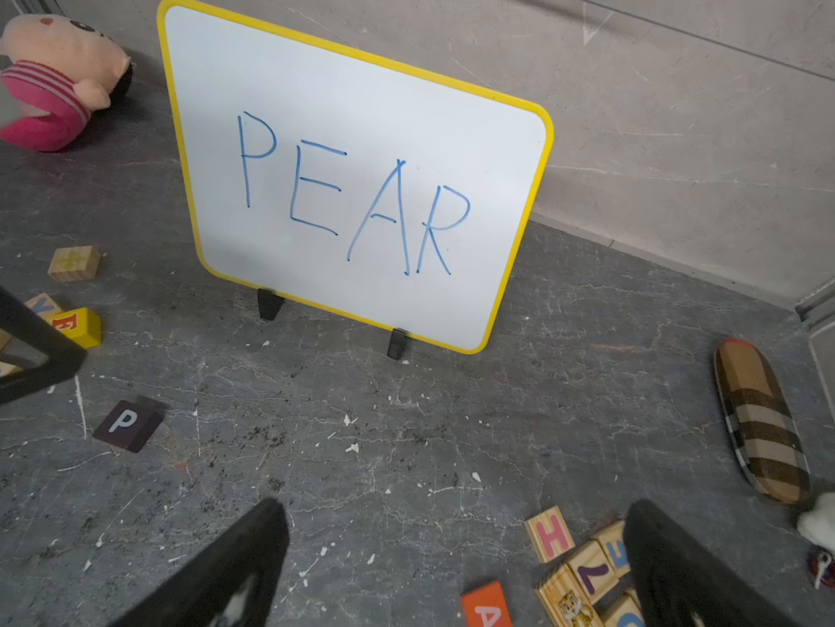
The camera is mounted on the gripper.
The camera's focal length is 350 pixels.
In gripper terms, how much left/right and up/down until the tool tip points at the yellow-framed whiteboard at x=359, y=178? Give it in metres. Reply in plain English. 0.087 meters to the left and 0.052 meters up to line up with the yellow-framed whiteboard.
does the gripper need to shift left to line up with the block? no
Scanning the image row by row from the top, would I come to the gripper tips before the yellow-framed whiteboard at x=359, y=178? No.
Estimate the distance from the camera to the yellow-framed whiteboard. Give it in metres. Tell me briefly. 0.287 meters, roughly.
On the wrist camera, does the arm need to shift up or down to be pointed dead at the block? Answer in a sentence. Go down to aim at the block.
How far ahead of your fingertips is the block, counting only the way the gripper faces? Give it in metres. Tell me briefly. 0.076 meters forward.
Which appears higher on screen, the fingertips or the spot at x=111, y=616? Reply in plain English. In the photo, the fingertips appear higher than the spot at x=111, y=616.
